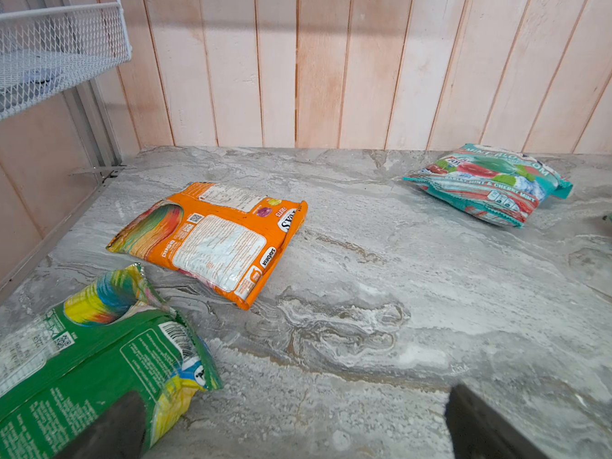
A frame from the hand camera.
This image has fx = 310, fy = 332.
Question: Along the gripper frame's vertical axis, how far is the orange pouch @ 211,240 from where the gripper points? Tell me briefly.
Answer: It's 41 mm down.

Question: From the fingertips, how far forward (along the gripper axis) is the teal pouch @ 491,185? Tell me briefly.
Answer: I'd say 257 mm.

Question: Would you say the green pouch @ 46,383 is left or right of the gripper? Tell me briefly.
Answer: My answer: left.

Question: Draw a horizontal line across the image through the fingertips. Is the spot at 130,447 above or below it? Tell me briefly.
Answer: The spot at 130,447 appears below the fingertips in the image.

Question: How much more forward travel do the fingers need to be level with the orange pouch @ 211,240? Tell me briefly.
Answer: It's 177 mm.

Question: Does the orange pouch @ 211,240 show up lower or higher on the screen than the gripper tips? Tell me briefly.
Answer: The orange pouch @ 211,240 is higher in the photo.

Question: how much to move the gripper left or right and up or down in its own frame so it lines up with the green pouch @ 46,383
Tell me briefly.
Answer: Move the gripper 137 mm left and 60 mm down.

